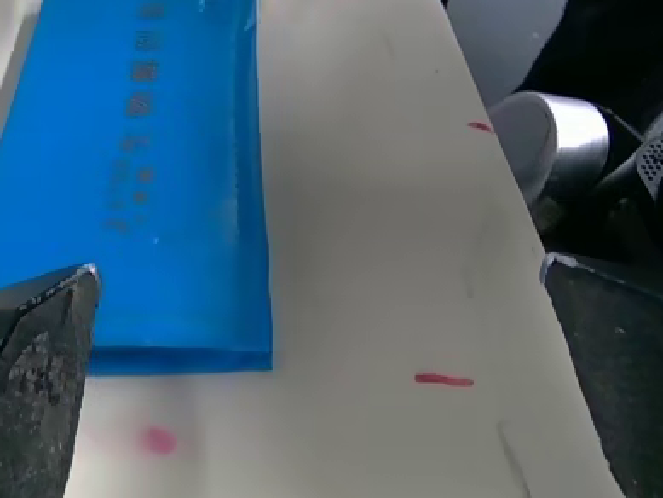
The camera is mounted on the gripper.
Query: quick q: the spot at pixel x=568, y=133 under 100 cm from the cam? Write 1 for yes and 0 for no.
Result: 1
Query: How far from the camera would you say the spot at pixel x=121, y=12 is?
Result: Roughly 24 cm.
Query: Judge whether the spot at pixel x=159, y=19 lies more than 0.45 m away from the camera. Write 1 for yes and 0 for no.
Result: 0
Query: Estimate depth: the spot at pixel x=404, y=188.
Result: Roughly 24 cm.
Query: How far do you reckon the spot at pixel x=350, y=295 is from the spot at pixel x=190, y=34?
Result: Roughly 11 cm.
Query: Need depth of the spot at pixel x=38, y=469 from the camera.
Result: Roughly 7 cm.
